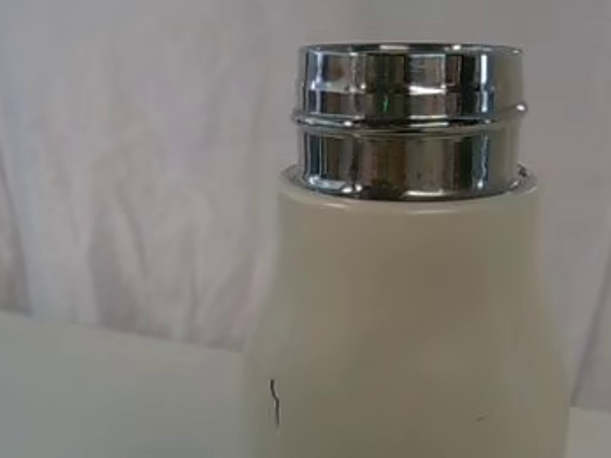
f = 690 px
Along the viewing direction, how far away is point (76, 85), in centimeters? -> 60.6 centimeters.
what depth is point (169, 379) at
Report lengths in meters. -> 0.490 meters.
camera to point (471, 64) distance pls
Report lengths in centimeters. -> 10.9 centimeters.
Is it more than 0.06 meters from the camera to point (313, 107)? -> Yes.
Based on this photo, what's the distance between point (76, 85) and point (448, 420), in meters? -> 0.556 meters.
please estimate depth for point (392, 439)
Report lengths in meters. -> 0.115 meters.
